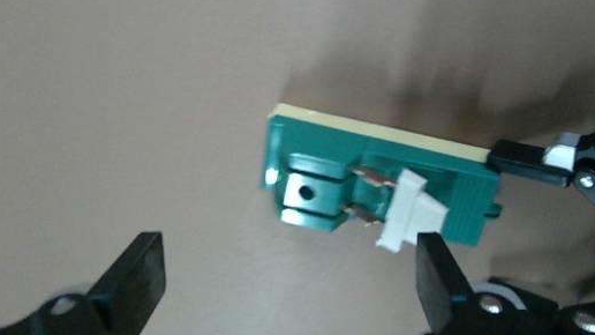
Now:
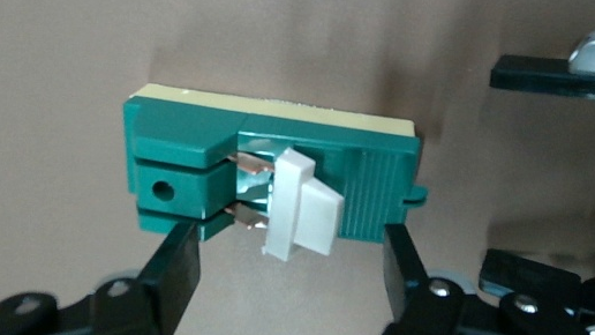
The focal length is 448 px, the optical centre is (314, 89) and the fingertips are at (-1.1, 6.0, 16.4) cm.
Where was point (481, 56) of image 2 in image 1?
[553, 103]
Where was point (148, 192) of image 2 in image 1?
[294, 193]
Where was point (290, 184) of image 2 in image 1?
[408, 196]
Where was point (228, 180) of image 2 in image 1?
[350, 187]
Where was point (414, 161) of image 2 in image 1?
[496, 185]
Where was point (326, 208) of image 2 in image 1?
[434, 216]
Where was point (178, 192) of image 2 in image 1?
[316, 194]
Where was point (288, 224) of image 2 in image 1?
[402, 225]
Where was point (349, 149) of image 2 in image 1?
[449, 172]
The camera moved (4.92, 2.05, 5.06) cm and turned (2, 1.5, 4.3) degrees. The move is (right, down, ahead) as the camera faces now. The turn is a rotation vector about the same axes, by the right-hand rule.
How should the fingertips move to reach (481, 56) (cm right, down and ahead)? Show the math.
Match in image 1: (553, 103)
Lens distortion: small
Without the rotation = (553, 103) rotated by (-2, -1.5, -4.3) degrees = (539, 101)
Disparity in x = 539 − 481 = 58 px
Pixels from centre = 539 − 314 = 225 px
Depth = (focal length × move right − pixels from centre × move ahead) / disparity = (448 × 4.92 − 225 × 5.06) / 58 = (2204.16 − 1138.5) / 58 = 1065.66 / 58 = 18.4 cm
Right of the camera = (x − centre x) × depth / focal length = (481 − 314) × 18.4 / 448 = 6.9 cm
Down from the camera = (y − centre y) × depth / focal length = (56 − 89) × 18.4 / 448 = -1.4 cm
From the fingertips = (right, down, depth) − fingertips = (6.9, -1.4, 18.4) − (-1.1, 6.0, 16.4) = (8.0, -7.4, 2.0) cm
Between the fingers? no
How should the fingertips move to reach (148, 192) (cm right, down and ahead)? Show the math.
Match in image 1: (294, 193)
Lens distortion: small
Without the rotation = (294, 193) rotated by (-2, -1.5, -4.3) degrees = (291, 211)
Disparity in x = 291 − 148 = 143 px
Pixels from centre = 291 − 314 = -23 px
Depth = (focal length × move right − pixels from centre × move ahead) / disparity = (448 × 4.92 − (-23) × 5.06) / 143 = (2204.16 − (-116.38)) / 143 = 2320.54 / 143 = 16.2 cm
Right of the camera = (x − centre x) × depth / focal length = (148 − 314) × 16.2 / 448 = -6.0 cm
Down from the camera = (y − centre y) × depth / focal length = (192 − 89) × 16.2 / 448 = 3.7 cm
From the fingertips = (right, down, depth) − fingertips = (-6.0, 3.7, 16.2) − (-1.1, 6.0, 16.4) = (-4.9, -2.3, -0.2) cm
Between the fingers? no
